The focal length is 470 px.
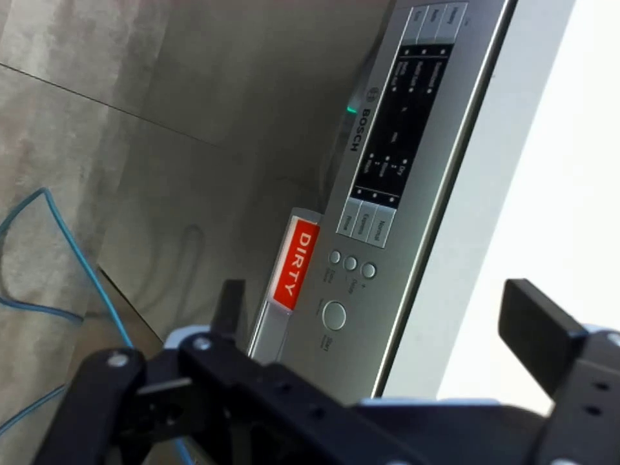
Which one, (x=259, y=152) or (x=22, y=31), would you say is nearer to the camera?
(x=259, y=152)

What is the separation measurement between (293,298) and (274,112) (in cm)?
21.9

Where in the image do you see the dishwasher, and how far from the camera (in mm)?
[265, 141], 517 mm

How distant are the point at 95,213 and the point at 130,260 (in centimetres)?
21.4

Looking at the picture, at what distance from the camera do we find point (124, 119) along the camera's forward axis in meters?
0.910

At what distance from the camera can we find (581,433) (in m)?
0.079

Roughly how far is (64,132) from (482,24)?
0.778 meters

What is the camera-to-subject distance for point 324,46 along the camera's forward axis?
47.2cm

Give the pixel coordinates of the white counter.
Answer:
(555, 188)

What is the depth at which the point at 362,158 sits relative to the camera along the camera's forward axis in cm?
36.7

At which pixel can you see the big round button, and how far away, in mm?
[334,316], 356 mm

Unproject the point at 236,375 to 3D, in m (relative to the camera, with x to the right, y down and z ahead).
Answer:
(-0.015, 0.029, 0.096)

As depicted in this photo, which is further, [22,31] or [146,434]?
[22,31]

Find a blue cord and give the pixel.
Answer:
(81, 257)

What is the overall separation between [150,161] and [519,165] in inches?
25.52

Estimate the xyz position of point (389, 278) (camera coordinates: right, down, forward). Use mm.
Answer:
(54, 31, 330)

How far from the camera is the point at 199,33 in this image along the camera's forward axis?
0.735m

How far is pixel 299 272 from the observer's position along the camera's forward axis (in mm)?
404

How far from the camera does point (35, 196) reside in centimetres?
85.0

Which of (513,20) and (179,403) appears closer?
(179,403)

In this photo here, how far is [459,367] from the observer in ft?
0.958
